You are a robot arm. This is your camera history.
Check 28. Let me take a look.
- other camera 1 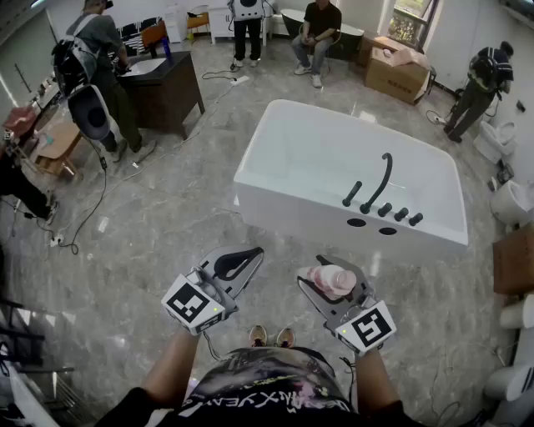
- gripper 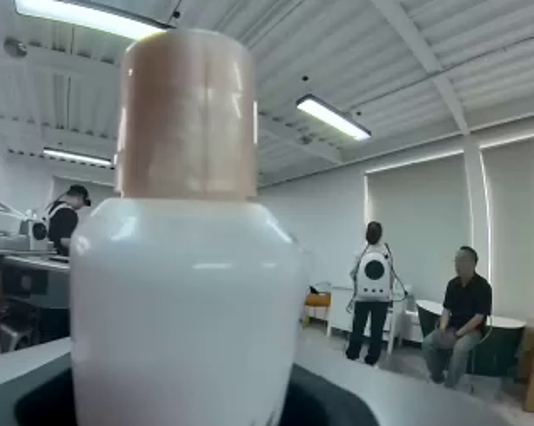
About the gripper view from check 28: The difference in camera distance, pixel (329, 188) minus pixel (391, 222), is 0.82m.
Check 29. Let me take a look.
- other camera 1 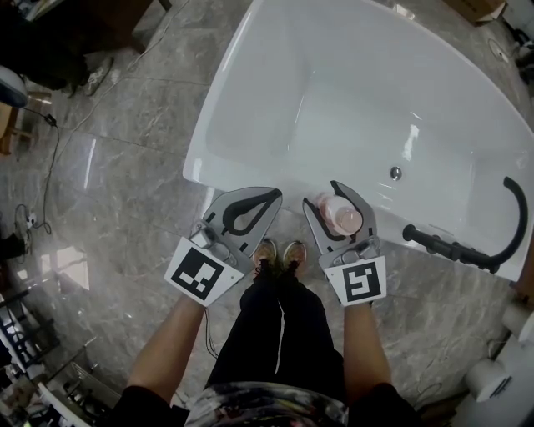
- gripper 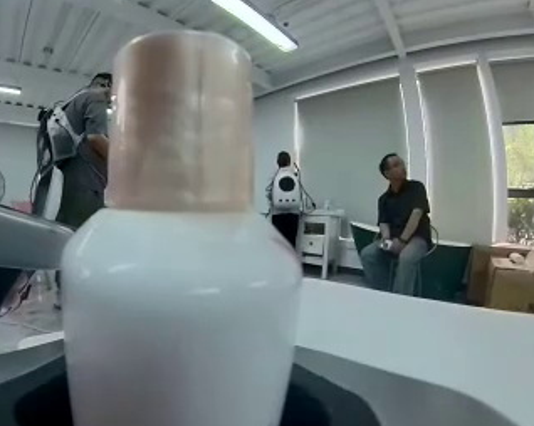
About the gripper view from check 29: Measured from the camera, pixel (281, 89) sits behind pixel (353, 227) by 1.32m.
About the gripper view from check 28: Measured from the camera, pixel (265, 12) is 1.87m away.
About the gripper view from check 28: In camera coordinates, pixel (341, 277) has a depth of 4.80m.
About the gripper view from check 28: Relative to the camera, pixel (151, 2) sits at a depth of 1.56m.
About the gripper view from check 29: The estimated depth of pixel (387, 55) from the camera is 3.30m.
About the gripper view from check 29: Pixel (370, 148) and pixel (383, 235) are 1.88m apart.
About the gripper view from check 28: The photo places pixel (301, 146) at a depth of 3.93m.
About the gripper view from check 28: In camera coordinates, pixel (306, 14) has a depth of 1.92m.
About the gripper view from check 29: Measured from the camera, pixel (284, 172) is 3.26m away.
